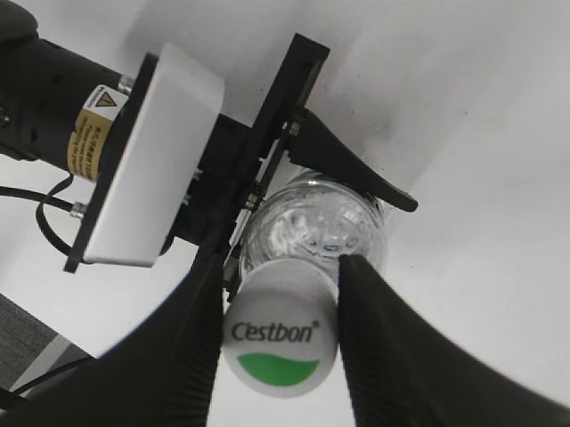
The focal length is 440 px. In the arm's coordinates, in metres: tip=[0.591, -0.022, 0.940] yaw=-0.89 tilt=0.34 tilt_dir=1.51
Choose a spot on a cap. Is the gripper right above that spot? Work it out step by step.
Cap: at (277, 342)
Spot straight below the gripper: (282, 288)
Gap right in the image: about 0.002 m
Gap up in the image: about -0.009 m
Image right, in the arm's axes = (cos(yaw), sin(yaw)) = (cos(-0.89), sin(-0.89)) = (0.629, -0.777)
Image up, in the arm's axes = (-sin(yaw), cos(yaw)) = (0.777, 0.629)
Move = gap right * image right + gap up * image up = 0.002 * (0.629, -0.777) + (-0.009) * (0.777, 0.629) = (-0.006, -0.007) m
Goal = tip + move = (0.591, -0.022) + (-0.006, -0.007) = (0.585, -0.029) m
Length of the move = sqrt((-0.006)^2 + (-0.007)^2) = 0.009 m
Lined up (within 0.02 m)? 0.009 < 0.02, so yes
